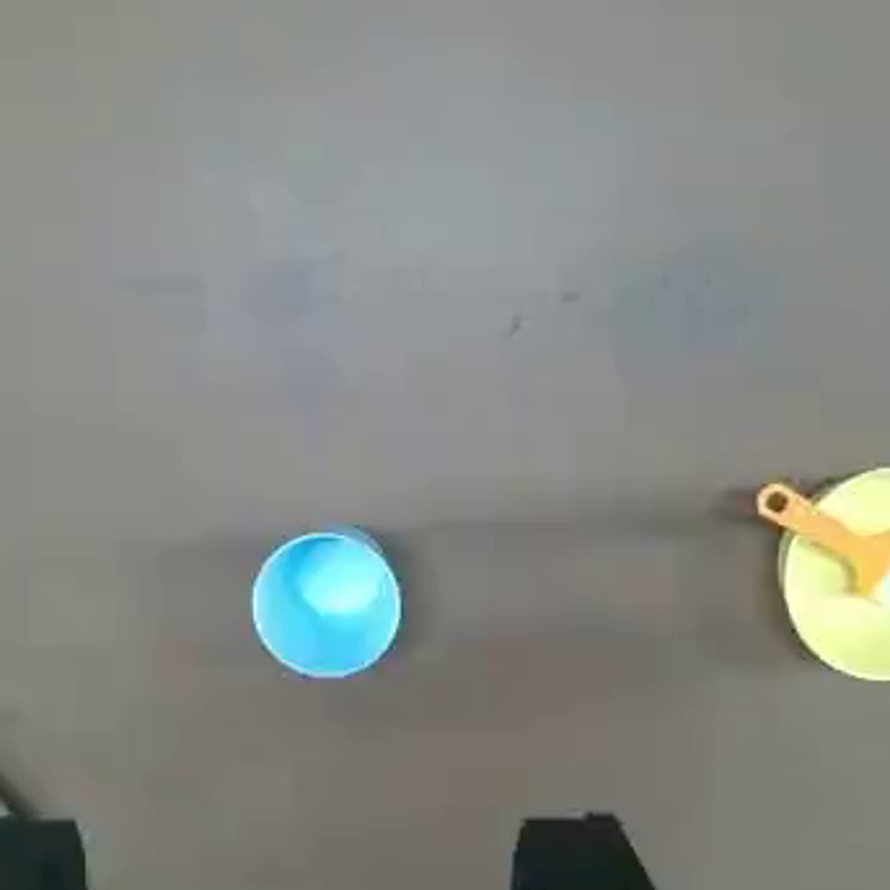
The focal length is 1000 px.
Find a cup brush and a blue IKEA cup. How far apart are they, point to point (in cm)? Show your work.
Cup brush: pixel (826, 534), depth ~ 54.6 cm
Blue IKEA cup: pixel (322, 601), depth ~ 59.3 cm
Offset across the image ~ 28.1 cm
Depth offset = 59.3 - 54.6 = 4.7 cm
Straight-line distance = sqrt(offset across the image**2 + depth offset**2) = sqrt(28.1**2 + 4.7**2) = 28.5 cm
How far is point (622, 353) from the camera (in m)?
0.569
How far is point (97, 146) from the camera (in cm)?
56.4
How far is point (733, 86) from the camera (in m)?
0.542
